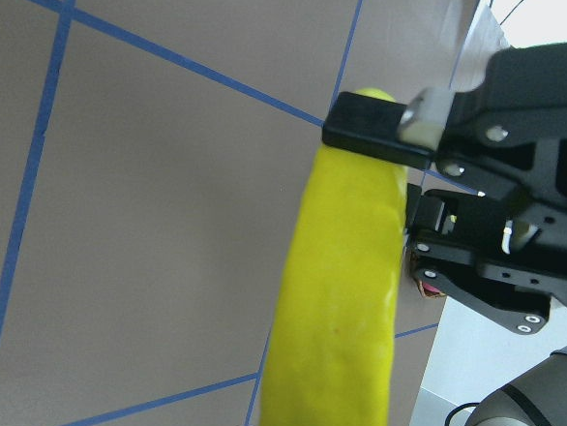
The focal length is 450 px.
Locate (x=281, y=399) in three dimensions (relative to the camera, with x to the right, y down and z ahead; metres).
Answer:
(-0.001, 0.052, 0.126)

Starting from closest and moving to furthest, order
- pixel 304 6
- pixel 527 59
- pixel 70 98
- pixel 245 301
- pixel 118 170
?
pixel 527 59 < pixel 70 98 < pixel 118 170 < pixel 304 6 < pixel 245 301

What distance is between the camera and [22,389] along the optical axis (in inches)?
16.53

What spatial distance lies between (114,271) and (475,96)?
416 millimetres

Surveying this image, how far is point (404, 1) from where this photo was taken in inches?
29.45

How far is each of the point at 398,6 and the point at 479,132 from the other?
2.301 ft

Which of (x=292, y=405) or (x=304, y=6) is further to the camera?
(x=304, y=6)

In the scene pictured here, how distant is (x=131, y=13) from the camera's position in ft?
1.331

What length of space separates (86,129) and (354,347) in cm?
35.6

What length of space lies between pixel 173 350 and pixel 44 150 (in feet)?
0.956

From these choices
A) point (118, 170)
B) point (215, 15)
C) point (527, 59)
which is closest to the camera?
point (527, 59)

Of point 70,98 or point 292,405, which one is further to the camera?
point 70,98

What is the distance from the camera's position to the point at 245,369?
0.673m

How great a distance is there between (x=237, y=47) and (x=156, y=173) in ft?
0.563

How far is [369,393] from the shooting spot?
0.418ft

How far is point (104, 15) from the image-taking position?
0.389 metres

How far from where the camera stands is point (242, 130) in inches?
21.52

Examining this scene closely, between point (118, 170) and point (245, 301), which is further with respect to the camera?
point (245, 301)

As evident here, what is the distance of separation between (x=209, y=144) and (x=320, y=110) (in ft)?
0.690

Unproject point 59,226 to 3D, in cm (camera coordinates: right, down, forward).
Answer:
(-20.4, 1.2, 40.7)

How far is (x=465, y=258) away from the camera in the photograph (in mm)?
172

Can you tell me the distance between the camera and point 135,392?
0.526m

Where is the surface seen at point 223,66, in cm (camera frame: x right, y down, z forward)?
(-6.7, -16.4, 50.1)
